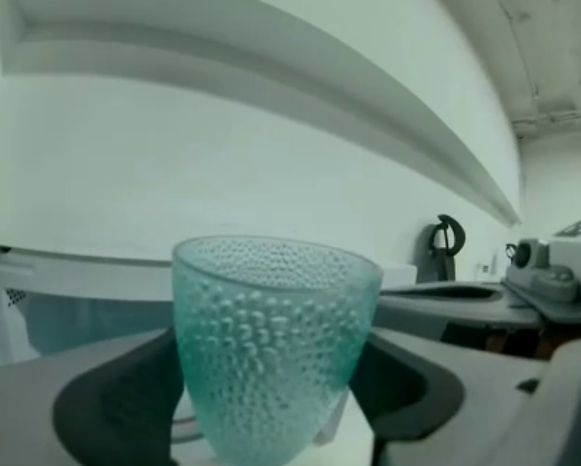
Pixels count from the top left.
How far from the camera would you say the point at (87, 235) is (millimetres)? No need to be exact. 304 millimetres
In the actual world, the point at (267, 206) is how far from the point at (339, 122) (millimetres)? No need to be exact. 349 millimetres
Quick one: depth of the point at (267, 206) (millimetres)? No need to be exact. 494 millimetres
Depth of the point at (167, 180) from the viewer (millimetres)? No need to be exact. 377 millimetres
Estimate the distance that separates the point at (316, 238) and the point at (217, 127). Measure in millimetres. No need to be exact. 364 millimetres
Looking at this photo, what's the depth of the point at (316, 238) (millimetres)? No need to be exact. 574 millimetres
